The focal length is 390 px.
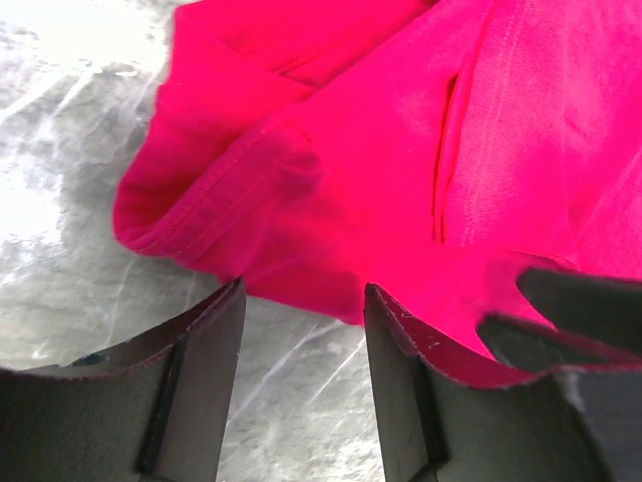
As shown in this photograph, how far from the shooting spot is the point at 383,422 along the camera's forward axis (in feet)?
0.348

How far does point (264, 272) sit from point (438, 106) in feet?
0.320

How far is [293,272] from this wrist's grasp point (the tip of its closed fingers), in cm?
1.0

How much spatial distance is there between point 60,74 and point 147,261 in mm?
61

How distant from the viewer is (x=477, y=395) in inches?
1.72

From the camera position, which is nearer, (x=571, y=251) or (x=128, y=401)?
(x=128, y=401)

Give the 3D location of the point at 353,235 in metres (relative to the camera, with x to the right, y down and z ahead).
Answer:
(0.014, -0.003, 0.161)

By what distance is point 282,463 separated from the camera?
0.194m

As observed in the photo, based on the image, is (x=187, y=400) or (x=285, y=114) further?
(x=285, y=114)

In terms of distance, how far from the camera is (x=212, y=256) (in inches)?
5.21

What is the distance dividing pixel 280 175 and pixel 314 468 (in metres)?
0.161

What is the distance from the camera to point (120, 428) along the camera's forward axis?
6.0 cm

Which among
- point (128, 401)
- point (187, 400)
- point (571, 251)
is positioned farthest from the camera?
point (571, 251)

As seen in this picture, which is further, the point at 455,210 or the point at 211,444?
the point at 455,210

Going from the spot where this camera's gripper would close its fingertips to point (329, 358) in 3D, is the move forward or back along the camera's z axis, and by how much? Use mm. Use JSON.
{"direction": "forward", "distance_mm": 37}

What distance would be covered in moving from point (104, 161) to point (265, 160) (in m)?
0.049

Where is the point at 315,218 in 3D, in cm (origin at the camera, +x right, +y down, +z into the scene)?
(-0.2, -1.0, 15.0)

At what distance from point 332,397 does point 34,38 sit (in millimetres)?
180

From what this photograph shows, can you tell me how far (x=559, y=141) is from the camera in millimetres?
193

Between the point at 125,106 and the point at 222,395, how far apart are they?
0.092 metres

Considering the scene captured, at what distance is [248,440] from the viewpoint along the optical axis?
0.180 meters

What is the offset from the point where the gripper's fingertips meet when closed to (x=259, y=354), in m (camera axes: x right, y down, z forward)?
(-0.020, 0.030, 0.019)

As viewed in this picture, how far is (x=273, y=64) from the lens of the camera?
12.8 centimetres

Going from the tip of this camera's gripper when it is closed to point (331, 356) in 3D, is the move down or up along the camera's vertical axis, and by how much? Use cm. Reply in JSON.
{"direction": "down", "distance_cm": 3.6}

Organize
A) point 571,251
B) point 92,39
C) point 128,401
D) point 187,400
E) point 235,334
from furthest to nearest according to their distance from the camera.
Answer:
1. point 571,251
2. point 235,334
3. point 92,39
4. point 187,400
5. point 128,401

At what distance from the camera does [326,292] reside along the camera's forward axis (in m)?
0.166

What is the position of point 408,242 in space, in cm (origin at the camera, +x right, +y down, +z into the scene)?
(4.0, 0.0, 17.4)
